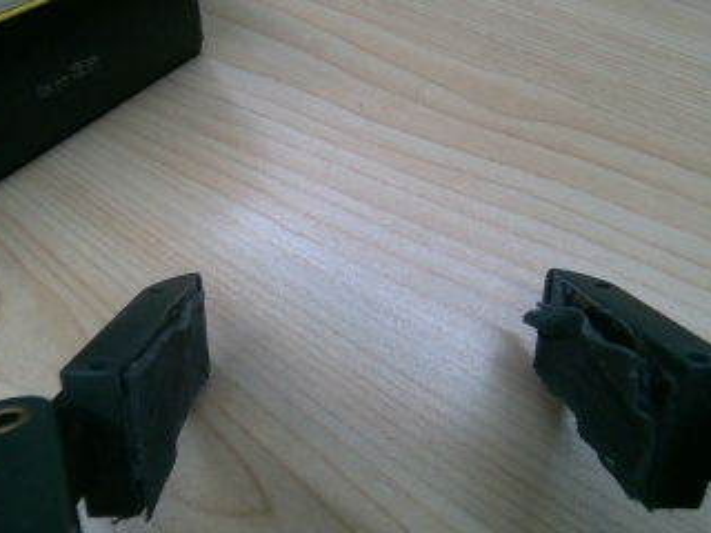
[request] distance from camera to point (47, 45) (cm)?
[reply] 11.0 cm.
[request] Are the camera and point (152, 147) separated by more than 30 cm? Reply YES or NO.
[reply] NO.
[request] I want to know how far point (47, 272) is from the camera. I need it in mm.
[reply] 112 mm.
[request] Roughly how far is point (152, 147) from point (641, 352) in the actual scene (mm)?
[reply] 125 mm.
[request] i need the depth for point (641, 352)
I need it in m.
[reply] 0.067 m.
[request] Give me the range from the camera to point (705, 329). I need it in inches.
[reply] 4.4 in.
